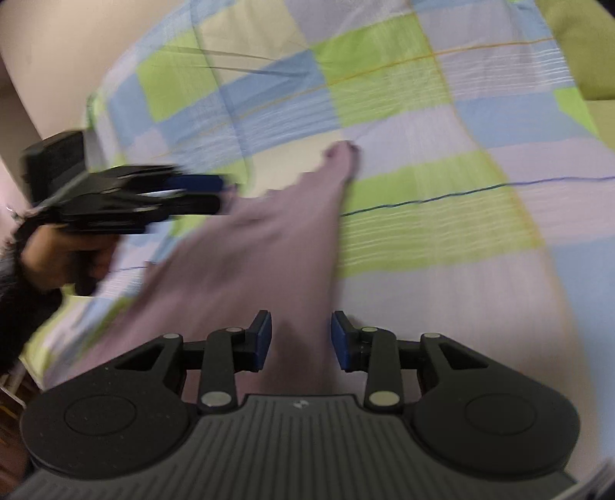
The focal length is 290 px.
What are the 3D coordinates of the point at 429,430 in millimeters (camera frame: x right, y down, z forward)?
(25, 36, 46)

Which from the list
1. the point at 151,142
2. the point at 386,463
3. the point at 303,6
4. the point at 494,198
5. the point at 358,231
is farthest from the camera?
the point at 151,142

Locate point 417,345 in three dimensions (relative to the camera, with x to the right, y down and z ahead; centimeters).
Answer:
(3.8, 3.2, 8.9)

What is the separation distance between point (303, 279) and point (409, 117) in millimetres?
281

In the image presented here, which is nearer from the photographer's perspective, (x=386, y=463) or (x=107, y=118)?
(x=386, y=463)

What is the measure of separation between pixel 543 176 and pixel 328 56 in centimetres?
32.3

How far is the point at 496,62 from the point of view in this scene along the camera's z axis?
243mm

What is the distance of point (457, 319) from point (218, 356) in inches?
4.57

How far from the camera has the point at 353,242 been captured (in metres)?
0.220

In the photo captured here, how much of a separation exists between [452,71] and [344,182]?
21.5 cm

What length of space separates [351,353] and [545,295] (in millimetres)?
108

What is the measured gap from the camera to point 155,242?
1.674ft

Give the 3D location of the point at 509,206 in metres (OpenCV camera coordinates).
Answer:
(0.142, -0.032, 0.163)

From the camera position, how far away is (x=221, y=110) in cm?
43.6

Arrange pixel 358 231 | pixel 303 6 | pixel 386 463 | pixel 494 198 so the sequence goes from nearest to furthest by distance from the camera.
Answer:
pixel 386 463, pixel 494 198, pixel 358 231, pixel 303 6

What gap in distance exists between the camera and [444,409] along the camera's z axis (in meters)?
0.050

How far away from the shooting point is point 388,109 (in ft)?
1.132

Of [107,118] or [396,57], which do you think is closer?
[396,57]

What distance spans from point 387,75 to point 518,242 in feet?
0.976

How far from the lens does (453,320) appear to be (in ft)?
0.431

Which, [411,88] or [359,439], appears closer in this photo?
[359,439]

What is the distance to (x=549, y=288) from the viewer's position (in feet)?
0.357

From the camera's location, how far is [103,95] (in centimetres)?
52.4
